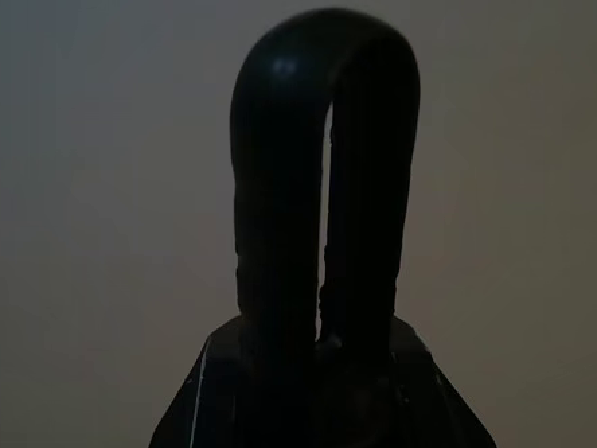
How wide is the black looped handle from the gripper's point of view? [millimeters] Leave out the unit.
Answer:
22
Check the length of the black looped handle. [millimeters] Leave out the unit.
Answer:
43
